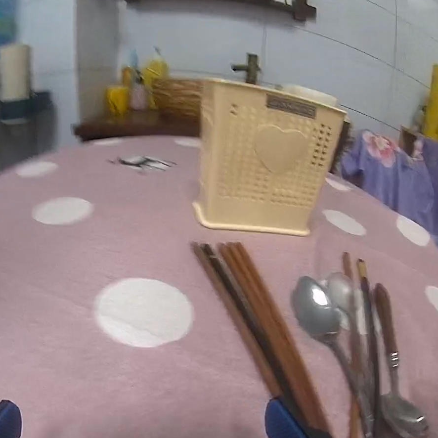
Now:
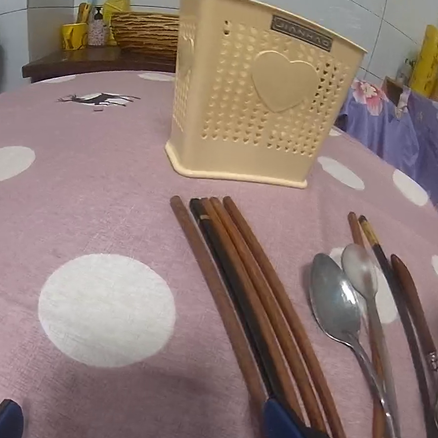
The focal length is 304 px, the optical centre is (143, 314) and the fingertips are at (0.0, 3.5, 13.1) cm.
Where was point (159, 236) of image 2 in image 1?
[185, 269]
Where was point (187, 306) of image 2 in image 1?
[201, 312]
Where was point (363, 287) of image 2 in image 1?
[346, 306]
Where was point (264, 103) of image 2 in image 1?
[266, 167]
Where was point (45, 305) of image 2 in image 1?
[99, 307]
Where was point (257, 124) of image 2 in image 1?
[261, 184]
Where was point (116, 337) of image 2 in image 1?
[149, 328]
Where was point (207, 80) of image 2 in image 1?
[221, 151]
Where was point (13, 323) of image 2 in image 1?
[76, 316]
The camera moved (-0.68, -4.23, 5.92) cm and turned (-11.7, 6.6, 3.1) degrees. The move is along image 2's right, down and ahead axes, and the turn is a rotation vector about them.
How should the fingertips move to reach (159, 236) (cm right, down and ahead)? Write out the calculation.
In image 1: (185, 269)
Lens distortion: small
Corrected for the turn = (185, 269) rotated by (11.7, -6.6, -3.1) degrees = (147, 202)
Disparity in y = 202 − 236 = -34 px
Pixels from centre = 202 − 314 = -112 px
Depth = (focal length × move down − pixels from centre × move ahead) ÷ disparity = (304 × (-4.23) − (-112) × 5.92) ÷ (-34) = (-1285.92 − (-663.04)) ÷ (-34) = -622.88 ÷ (-34) = 18.3 cm
Right of the camera = (x − centre x) × depth ÷ focal length = (159 − 143) × 18.3 ÷ 304 = 1.0 cm
Down from the camera = (y − centre y) × depth ÷ focal length = (236 − 314) × 18.3 ÷ 304 = -4.7 cm
From the fingertips = (right, down, depth) − fingertips = (1.0, -4.7, 18.3) − (0.0, 3.5, 13.1) = (1.0, -8.2, 5.2) cm
Between the fingers? no
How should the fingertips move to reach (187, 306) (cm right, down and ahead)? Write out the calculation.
In image 1: (201, 312)
Lens distortion: small
Corrected for the turn = (201, 312) rotated by (11.7, -6.6, -3.1) degrees = (164, 247)
Disparity in y = 247 − 306 = -59 px
Pixels from centre = 247 − 314 = -67 px
Depth = (focal length × move down − pixels from centre × move ahead) ÷ disparity = (304 × (-4.23) − (-67) × 5.92) ÷ (-59) = (-1285.92 − (-396.64)) ÷ (-59) = -889.28 ÷ (-59) = 15.1 cm
Right of the camera = (x − centre x) × depth ÷ focal length = (187 − 143) × 15.1 ÷ 304 = 2.2 cm
Down from the camera = (y − centre y) × depth ÷ focal length = (306 − 314) × 15.1 ÷ 304 = -0.4 cm
From the fingertips = (right, down, depth) − fingertips = (2.2, -0.4, 15.1) − (0.0, 3.5, 13.1) = (2.2, -3.9, 2.0) cm
Between the fingers? no
